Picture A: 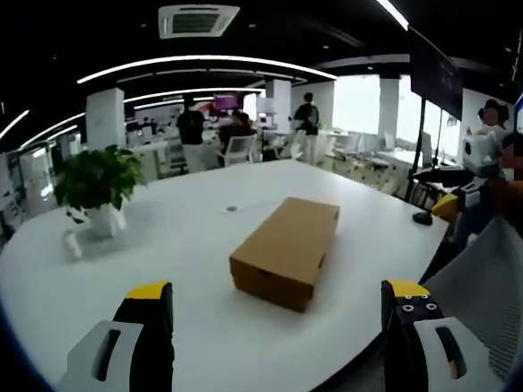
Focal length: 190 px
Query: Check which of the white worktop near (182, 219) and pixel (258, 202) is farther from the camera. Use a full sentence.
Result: Of the pair the white worktop near (182, 219) and pixel (258, 202), the one farther out is pixel (258, 202).
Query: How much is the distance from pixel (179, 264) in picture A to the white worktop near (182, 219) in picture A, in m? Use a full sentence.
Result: Taking depth into account, pixel (179, 264) in picture A and the white worktop near (182, 219) in picture A are 0.24 m apart.
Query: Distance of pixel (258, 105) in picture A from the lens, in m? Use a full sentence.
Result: Pixel (258, 105) in picture A is at a depth of 3.71 m.
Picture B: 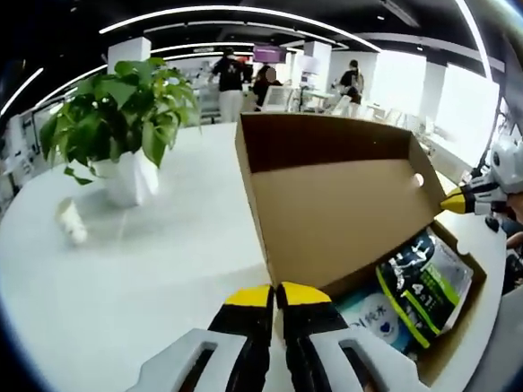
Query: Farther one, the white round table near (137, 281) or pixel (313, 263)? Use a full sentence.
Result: Depth comparison of the white round table near (137, 281) and pixel (313, 263): the farther is the white round table near (137, 281).
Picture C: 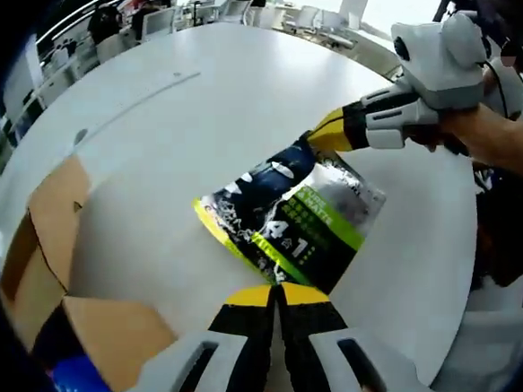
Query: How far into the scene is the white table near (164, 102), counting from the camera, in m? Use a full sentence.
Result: The white table near (164, 102) sits 0.23 m from the camera.
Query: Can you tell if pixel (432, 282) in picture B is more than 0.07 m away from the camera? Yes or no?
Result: Yes
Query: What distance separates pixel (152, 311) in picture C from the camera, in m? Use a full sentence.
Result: In camera coordinates, pixel (152, 311) in picture C has a depth of 0.11 m.
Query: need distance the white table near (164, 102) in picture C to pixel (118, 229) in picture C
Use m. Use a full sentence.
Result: The vector from the white table near (164, 102) in picture C to pixel (118, 229) in picture C has a length of 0.19 m.
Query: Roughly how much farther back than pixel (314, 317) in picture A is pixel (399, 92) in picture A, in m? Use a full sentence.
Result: Relative to pixel (314, 317) in picture A, pixel (399, 92) in picture A is further back by 3.02 m.
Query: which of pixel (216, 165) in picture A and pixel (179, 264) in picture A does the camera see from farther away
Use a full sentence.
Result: As for pixel (216, 165) in picture A and pixel (179, 264) in picture A, the farther away is pixel (216, 165) in picture A.
